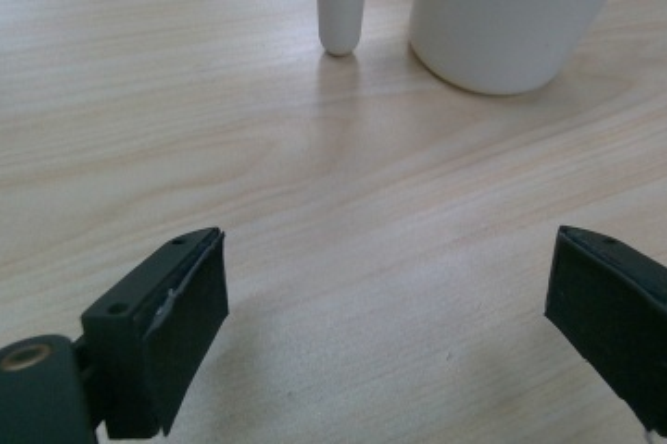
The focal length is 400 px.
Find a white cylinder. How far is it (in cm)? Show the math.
Position in the image: (343, 37)
Edge pixels: (319, 27), (360, 27)
Apparent size = 360 - 319 = 41 px
Actual size ≈ 1.6 cm
Distance from the camera = focal length * actual size / apparent size = 400 * 1.6 / 41 = 15.6 cm
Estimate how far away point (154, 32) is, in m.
0.175
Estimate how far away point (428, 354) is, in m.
0.115
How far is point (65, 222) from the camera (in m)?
0.127
